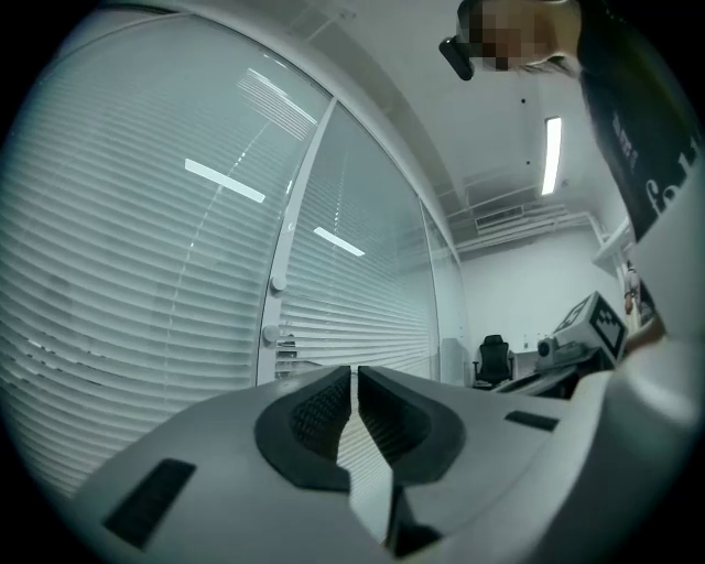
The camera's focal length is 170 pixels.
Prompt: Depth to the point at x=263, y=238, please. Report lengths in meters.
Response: 0.343m.

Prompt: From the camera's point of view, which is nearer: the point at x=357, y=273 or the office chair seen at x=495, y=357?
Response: The point at x=357, y=273.

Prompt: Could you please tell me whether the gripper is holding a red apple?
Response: No, the gripper is not holding a red apple.

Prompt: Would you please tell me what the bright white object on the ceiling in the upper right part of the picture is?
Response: It is a long, narrow ceiling light that is switched on.

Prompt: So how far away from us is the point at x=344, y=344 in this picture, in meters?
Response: 0.467m.

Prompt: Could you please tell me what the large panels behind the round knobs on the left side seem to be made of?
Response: They seem to be made of glass, with slatted blinds visible through them.

